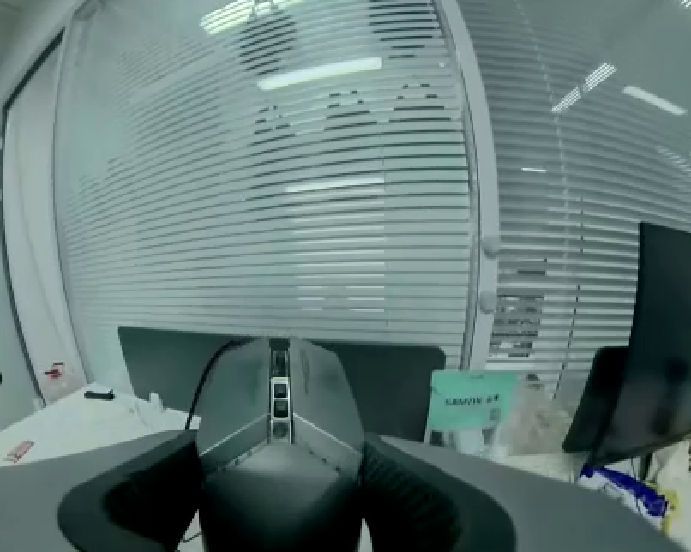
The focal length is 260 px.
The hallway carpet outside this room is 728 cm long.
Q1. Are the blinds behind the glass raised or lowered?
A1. Lowered

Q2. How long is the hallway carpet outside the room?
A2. The hallway carpet is 728 cm long.

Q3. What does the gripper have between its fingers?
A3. a dark computer mouse

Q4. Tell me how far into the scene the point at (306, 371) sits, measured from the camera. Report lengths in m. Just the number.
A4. 0.107

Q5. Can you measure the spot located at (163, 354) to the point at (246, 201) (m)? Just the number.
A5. 0.420

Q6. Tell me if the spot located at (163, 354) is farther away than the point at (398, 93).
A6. Yes

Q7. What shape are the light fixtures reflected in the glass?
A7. long, thin strips

